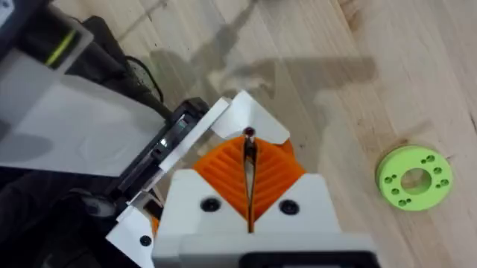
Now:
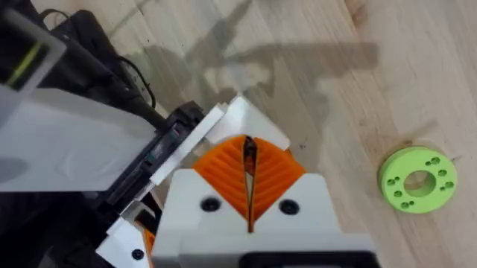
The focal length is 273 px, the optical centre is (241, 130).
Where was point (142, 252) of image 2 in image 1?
[150, 239]
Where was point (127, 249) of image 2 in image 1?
[136, 235]
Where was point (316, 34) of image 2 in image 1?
[314, 38]
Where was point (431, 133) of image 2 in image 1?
[426, 133]
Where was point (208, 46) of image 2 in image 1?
[212, 50]
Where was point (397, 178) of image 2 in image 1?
[394, 176]
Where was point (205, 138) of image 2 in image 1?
[211, 129]
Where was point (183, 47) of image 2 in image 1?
[189, 51]
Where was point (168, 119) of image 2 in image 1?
[175, 112]
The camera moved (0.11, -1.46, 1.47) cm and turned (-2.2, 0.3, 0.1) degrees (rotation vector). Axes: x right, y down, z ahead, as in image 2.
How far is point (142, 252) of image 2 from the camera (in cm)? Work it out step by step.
Same point in image 1: (150, 239)
Lens distortion: small
Corrected for the turn = (150, 239) rotated by (2.2, -0.3, -0.1) degrees = (150, 227)
Shift in y = 227 - 252 = -25 px
Pixels from centre = 227 - 130 = 97 px
Depth = (focal length · move down - pixels from centre · move ahead) / shift = (273 · (-1.46) - 97 · 1.47) / (-25) = (-398.58 - 142.59) / (-25) = -541.17 / (-25) = 21.6 cm
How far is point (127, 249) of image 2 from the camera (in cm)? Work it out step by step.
Same point in image 1: (136, 235)
Lens distortion: small
Corrected for the turn = (136, 235) rotated by (2.2, -0.3, -0.1) degrees = (136, 224)
Shift in y = 224 - 249 = -25 px
Pixels from centre = 224 - 130 = 94 px
Depth = (focal length · move down - pixels from centre · move ahead) / shift = (273 · (-1.46) - 94 · 1.47) / (-25) = (-398.58 - 138.18) / (-25) = -536.76 / (-25) = 21.5 cm
